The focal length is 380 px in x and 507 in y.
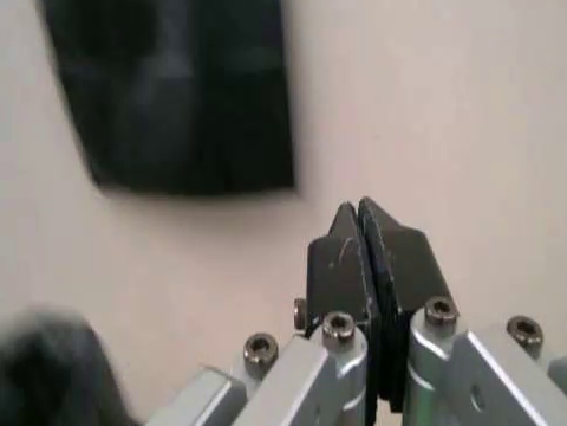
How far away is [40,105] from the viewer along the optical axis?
546 millimetres

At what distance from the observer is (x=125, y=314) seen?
0.64 metres

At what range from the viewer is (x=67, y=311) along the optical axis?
2.218 feet

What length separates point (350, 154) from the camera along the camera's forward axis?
0.43 meters

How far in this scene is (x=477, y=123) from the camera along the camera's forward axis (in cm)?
37.6

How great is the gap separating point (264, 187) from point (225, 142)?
0.189 ft

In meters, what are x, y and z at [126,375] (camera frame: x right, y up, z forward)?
(-0.273, -0.214, 0.690)

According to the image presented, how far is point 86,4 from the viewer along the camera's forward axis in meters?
0.45

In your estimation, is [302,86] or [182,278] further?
[182,278]

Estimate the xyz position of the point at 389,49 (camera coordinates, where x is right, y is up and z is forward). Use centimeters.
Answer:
(10.7, 12.4, 38.2)

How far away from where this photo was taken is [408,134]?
402mm

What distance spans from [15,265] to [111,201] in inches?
9.58

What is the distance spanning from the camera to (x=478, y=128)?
37.7 centimetres

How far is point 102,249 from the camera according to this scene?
0.60 metres

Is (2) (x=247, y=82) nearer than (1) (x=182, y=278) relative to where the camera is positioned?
Yes

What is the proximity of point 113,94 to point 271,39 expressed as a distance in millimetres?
210

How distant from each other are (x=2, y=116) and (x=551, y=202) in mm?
710

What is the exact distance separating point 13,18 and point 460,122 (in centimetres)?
55.0

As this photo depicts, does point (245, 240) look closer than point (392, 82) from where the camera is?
No

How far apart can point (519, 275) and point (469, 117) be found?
15.1 centimetres

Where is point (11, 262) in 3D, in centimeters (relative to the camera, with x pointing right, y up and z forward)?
(-45.5, -6.2, 67.6)
